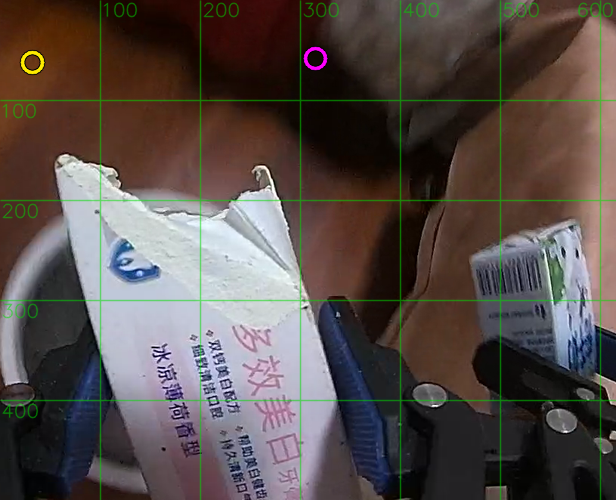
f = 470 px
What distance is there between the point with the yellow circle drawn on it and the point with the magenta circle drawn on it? ~48.0 cm
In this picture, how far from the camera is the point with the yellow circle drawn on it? ~63.7 cm
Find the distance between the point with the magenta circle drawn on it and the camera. ~63.5 cm
